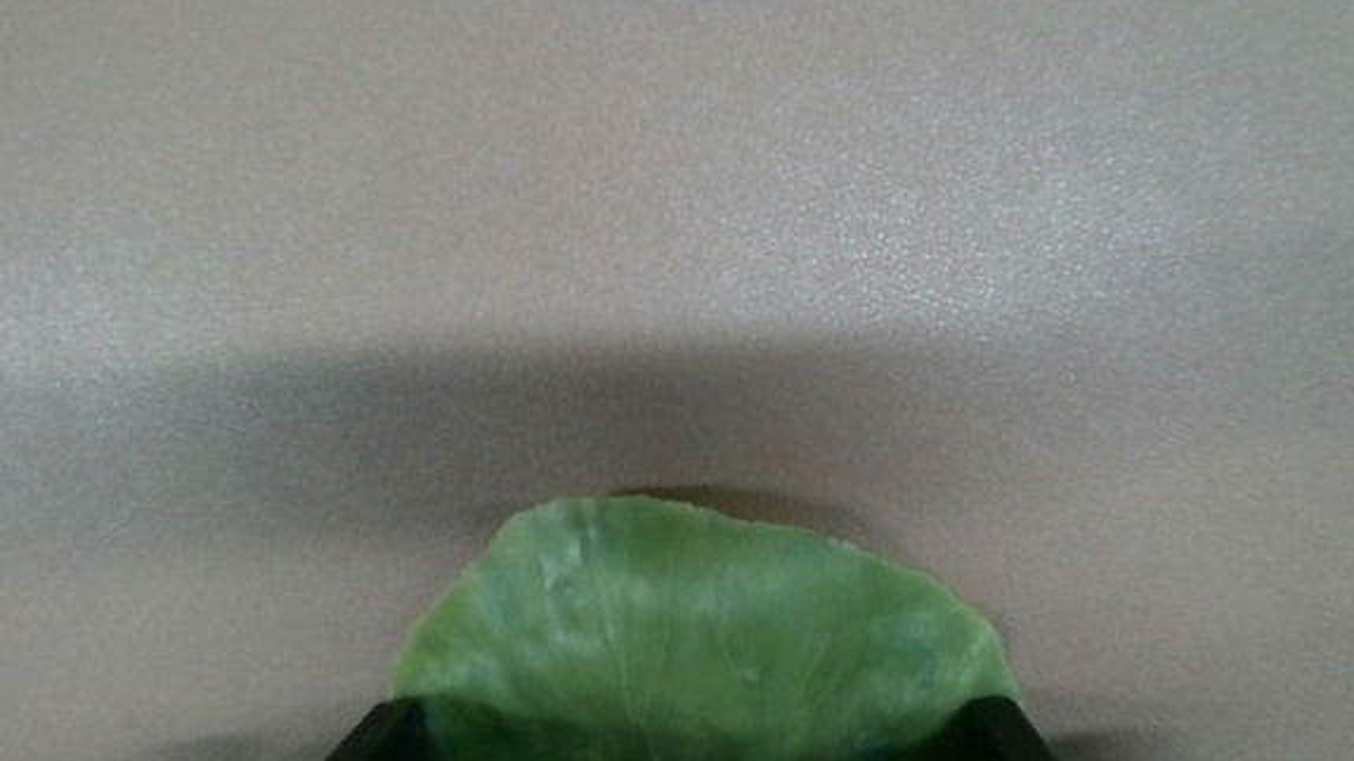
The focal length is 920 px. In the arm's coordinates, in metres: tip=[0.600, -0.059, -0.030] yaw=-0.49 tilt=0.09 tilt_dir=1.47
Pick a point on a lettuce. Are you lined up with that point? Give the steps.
Lettuce: pixel (698, 724)
Spot straight below the gripper: (701, 705)
Error right in the picture ≈ 0.003 m
Error up in the picture ≈ 0.012 m, ignoring height (the point only appears below the landing spot because of the viewpoint)
Picture right, in the arm's axes = (cos(yaw), sin(yaw)) = (cos(-0.49), sin(-0.49)) = (0.882, -0.471)
Picture up, in the arm's axes = (-sin(yaw), cos(yaw)) = (0.471, 0.882)
Move = error right * picture right + error up * picture up = 0.003 * (0.882, -0.471) + 0.012 * (0.471, 0.882) = (0.008, 0.009) m
Target = tip + move = (0.600, -0.059) + (0.008, 0.009) = (0.608, -0.050) m
Length of the move = sqrt(0.008^2 + 0.009^2) = 0.012 m
Lined up (within 0.02 m)? 0.012 < 0.02, so yes
